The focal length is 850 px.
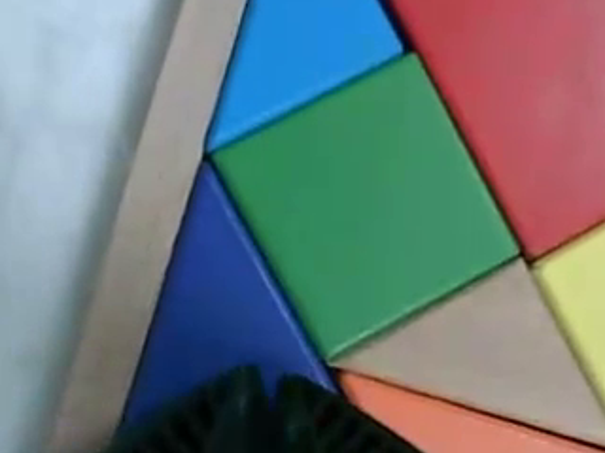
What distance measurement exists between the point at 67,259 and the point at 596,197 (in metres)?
0.08

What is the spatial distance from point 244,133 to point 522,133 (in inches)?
1.68

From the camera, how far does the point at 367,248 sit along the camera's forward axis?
0.13 m

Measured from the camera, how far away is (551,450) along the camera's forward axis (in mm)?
126

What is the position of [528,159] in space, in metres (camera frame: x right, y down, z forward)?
(0.035, -0.010, 0.132)

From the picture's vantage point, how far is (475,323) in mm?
128

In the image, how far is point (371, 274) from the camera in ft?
0.41

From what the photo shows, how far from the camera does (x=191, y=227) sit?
127 millimetres

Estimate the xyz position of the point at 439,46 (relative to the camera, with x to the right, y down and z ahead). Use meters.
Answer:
(0.021, -0.028, 0.134)

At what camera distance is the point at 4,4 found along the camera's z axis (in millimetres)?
139

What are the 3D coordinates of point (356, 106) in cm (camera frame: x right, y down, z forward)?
(0.8, -1.8, 13.0)

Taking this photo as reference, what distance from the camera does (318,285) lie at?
0.411 feet

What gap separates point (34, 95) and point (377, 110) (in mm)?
53

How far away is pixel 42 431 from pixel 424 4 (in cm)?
8.8

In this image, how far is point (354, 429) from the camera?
11.3cm

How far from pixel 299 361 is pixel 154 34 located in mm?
57

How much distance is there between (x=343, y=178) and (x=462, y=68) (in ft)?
0.09

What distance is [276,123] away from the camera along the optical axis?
0.13m
